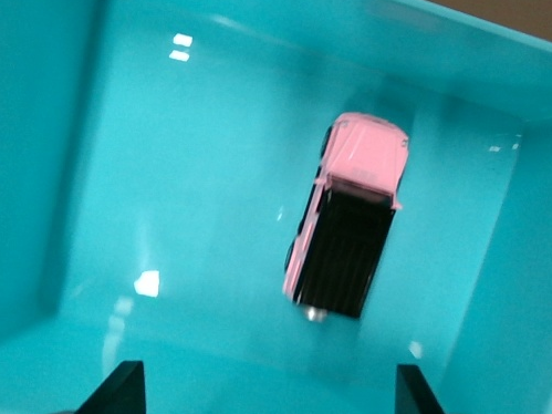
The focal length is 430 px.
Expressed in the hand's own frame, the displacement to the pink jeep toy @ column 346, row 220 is 37 millimetres right, 47 millimetres up and 87 millimetres forward.
